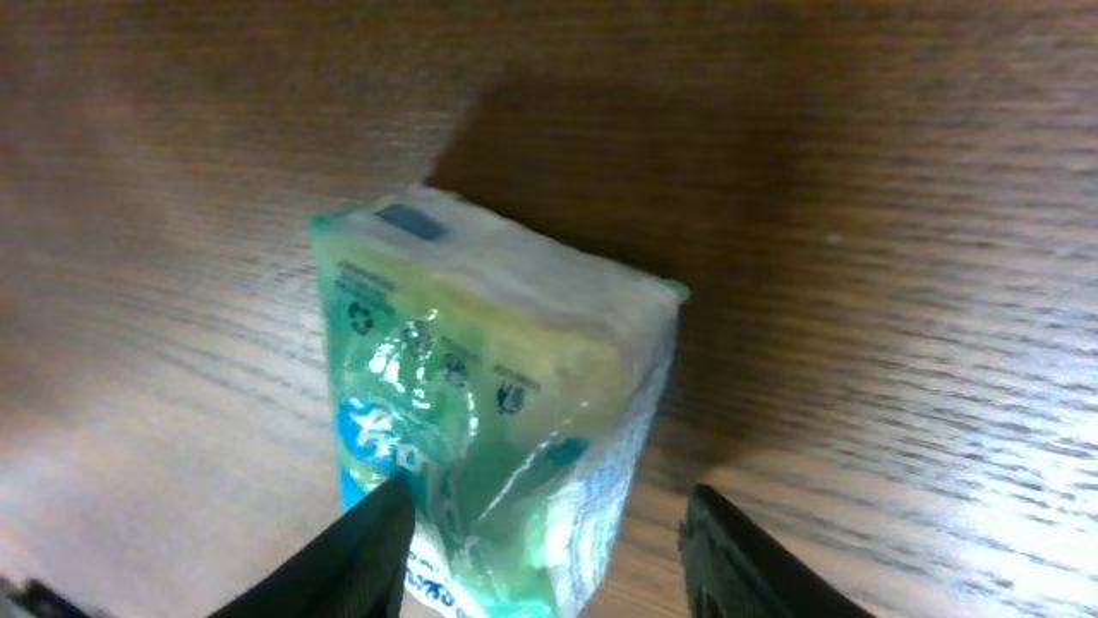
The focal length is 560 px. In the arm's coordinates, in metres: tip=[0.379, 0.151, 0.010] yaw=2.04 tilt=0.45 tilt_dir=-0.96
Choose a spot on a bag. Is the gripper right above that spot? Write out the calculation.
Bag: at (501, 337)
Where the gripper would land: (542, 511)
Error right in the picture: about -0.002 m
Error up in the picture: about 0.038 m
Picture right, in the arm's axes = (cos(yaw), sin(yaw)) = (cos(2.04), sin(2.04)) = (-0.452, 0.892)
Picture up, in the arm's axes = (-sin(yaw), cos(yaw)) = (-0.892, -0.452)
Move = error right * picture right + error up * picture up = -0.002 * (-0.452, 0.892) + 0.038 * (-0.892, -0.452) = (-0.033, -0.019) m
Target = tip + move = (0.379, 0.151) + (-0.033, -0.019) = (0.346, 0.132) m
Distance to move = sqrt((-0.033)^2 + (-0.019)^2) = 0.038 m
Lined up (within 0.02 m)? 0.038 >= 0.02, so no
